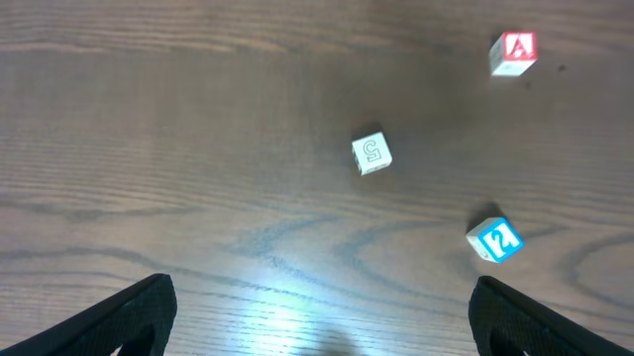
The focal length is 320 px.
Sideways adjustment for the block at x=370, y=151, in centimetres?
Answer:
Maybe 4.9 cm right.
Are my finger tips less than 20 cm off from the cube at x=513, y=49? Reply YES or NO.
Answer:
NO
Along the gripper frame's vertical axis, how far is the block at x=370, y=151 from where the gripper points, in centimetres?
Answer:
Go 3.9 cm down.
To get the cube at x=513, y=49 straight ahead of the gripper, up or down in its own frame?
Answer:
It's up in the gripper's frame.
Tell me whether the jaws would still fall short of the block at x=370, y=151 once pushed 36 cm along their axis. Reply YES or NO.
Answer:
NO
